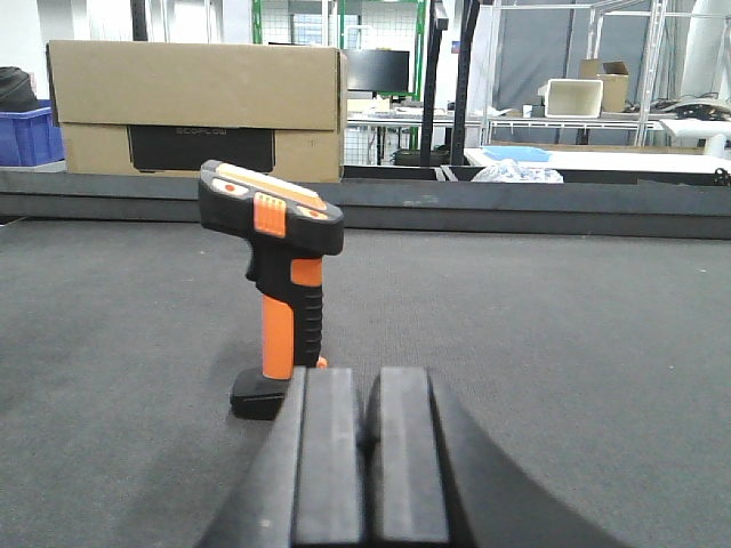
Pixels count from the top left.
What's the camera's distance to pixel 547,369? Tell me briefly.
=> It's roughly 19.9 inches from the lens.
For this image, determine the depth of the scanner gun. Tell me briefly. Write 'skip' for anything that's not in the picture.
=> It's about 16.1 inches away.
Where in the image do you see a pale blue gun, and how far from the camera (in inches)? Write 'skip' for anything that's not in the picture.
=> skip
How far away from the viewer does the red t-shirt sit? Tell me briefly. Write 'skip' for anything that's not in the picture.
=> skip
